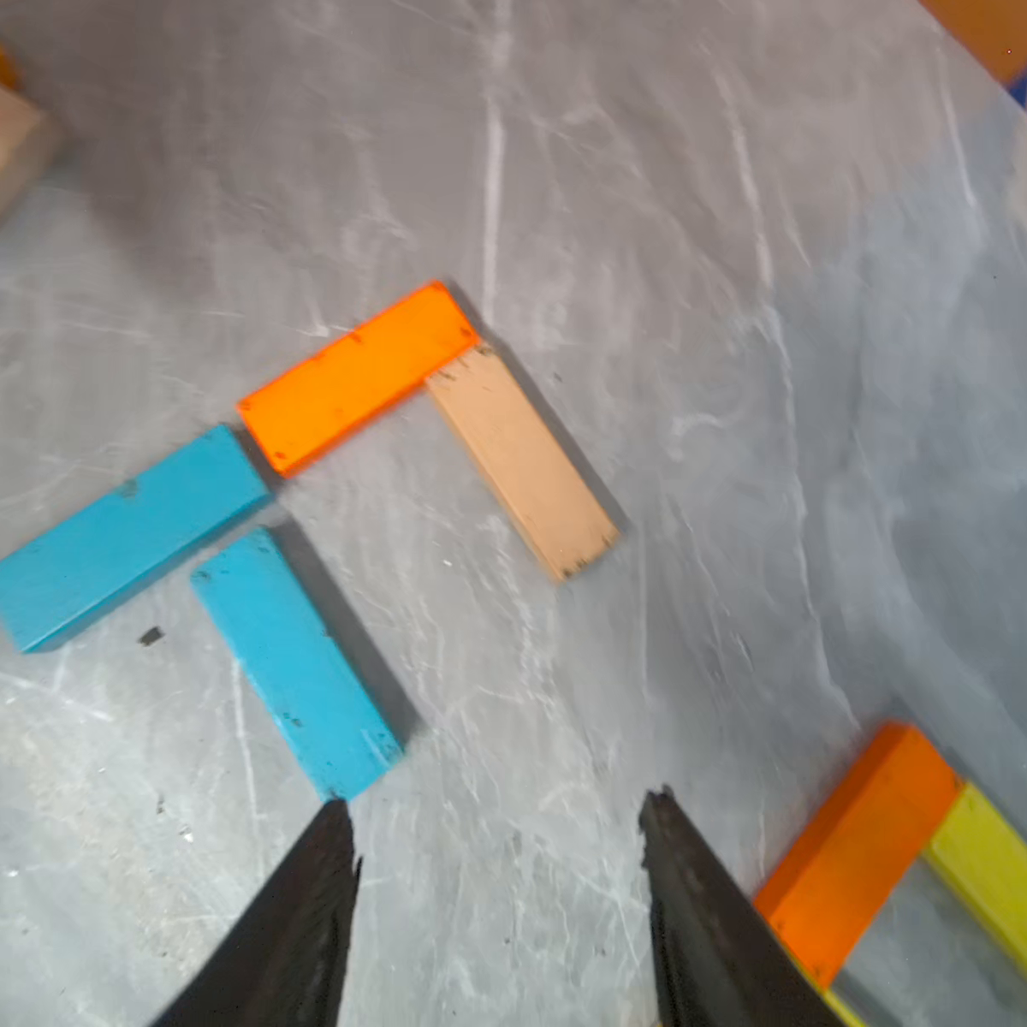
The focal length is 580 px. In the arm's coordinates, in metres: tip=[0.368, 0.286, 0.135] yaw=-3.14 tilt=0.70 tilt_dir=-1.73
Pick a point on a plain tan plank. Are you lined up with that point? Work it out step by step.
Plain tan plank: pixel (555, 511)
Going straight down, the gripper lands at: (458, 726)
Gap right in the image ≈ 0.033 m
Gap up in the image ≈ 0.073 m
Image right, in the arm's axes = (cos(yaw), sin(yaw)) = (cos(-3.14), sin(-3.14)) = (-1.000, -0.002)
Image up, in the arm's axes = (-sin(yaw), cos(yaw)) = (0.002, -1.000)
Move = gap right * image right + gap up * image up = 0.033 * (-1.000, -0.002) + 0.073 * (0.002, -1.000) = (-0.033, -0.073) m
New position = tip + move = (0.368, 0.286) + (-0.033, -0.073) = (0.335, 0.213) m
Length of the move = sqrt((-0.033)^2 + (-0.073)^2) = 0.080 m
Lined up (within 0.02 m)? 0.080 >= 0.02, so no
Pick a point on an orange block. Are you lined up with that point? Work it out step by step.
Orange block: pixel (869, 832)
Going straight down, the gripper lands at: (458, 726)
Gap right in the image ≈ 0.151 m
Gap up in the image ≈ -0.033 m
Image right, in the arm's axes = (cos(yaw), sin(yaw)) = (cos(-3.14), sin(-3.14)) = (-1.000, -0.002)
Image up, in the arm's axes = (-sin(yaw), cos(yaw)) = (0.002, -1.000)
Move = gap right * image right + gap up * image up = 0.151 * (-1.000, -0.002) + (-0.033) * (0.002, -1.000) = (-0.151, 0.033) m
New position = tip + move = (0.368, 0.286) + (-0.151, 0.033) = (0.217, 0.319) m
Length of the move = sqrt((-0.151)^2 + 0.033^2) = 0.155 m
Lined up (within 0.02 m)? 0.155 >= 0.02, so no
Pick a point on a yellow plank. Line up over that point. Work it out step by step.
Yellow plank: pixel (977, 853)
Going straight down, the gripper lands at: (458, 726)
Gap right in the image ≈ 0.194 m
Gap up in the image ≈ -0.041 m
Image right, in the arm's axes = (cos(yaw), sin(yaw)) = (cos(-3.14), sin(-3.14)) = (-1.000, -0.002)
Image up, in the arm's axes = (-sin(yaw), cos(yaw)) = (0.002, -1.000)
Move = gap right * image right + gap up * image up = 0.194 * (-1.000, -0.002) + (-0.041) * (0.002, -1.000) = (-0.194, 0.041) m
New position = tip + move = (0.368, 0.286) + (-0.194, 0.041) = (0.174, 0.327) m
Length of the move = sqrt((-0.194)^2 + 0.041^2) = 0.198 m
Lined up before the move (within 0.02 m)? 0.198 >= 0.02, so no
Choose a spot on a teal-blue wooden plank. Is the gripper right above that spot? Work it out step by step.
Teal-blue wooden plank: pixel (87, 565)
Going straight down, the gripper lands at: (458, 726)
Gap right in the image ≈ -0.126 m
Gap up in the image ≈ 0.050 m
Image right, in the arm's axes = (cos(yaw), sin(yaw)) = (cos(-3.14), sin(-3.14)) = (-1.000, -0.002)
Image up, in the arm's axes = (-sin(yaw), cos(yaw)) = (0.002, -1.000)
Move = gap right * image right + gap up * image up = -0.126 * (-1.000, -0.002) + 0.050 * (0.002, -1.000) = (0.126, -0.050) m
New position = tip + move = (0.368, 0.286) + (0.126, -0.050) = (0.494, 0.236) m
Length of the move = sqrt(0.126^2 + (-0.050)^2) = 0.136 m
Lined up (within 0.02 m)? 0.136 >= 0.02, so no
